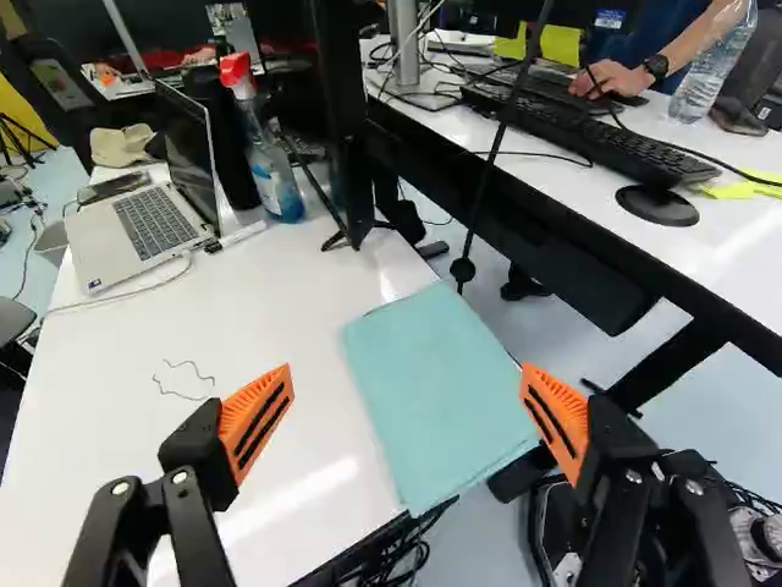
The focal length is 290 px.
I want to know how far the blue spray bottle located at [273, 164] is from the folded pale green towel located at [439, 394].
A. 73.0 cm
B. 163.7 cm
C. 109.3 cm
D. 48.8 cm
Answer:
D. 48.8 cm
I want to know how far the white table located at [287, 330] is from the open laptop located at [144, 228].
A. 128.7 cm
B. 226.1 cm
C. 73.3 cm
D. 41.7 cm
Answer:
D. 41.7 cm
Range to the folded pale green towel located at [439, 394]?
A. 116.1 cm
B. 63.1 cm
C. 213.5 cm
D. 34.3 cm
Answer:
D. 34.3 cm
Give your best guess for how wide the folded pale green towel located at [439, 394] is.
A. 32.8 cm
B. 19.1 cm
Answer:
B. 19.1 cm
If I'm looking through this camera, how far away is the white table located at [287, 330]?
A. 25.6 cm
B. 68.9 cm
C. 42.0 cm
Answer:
C. 42.0 cm
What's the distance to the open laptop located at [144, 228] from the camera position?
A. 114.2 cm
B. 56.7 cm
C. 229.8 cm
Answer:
B. 56.7 cm
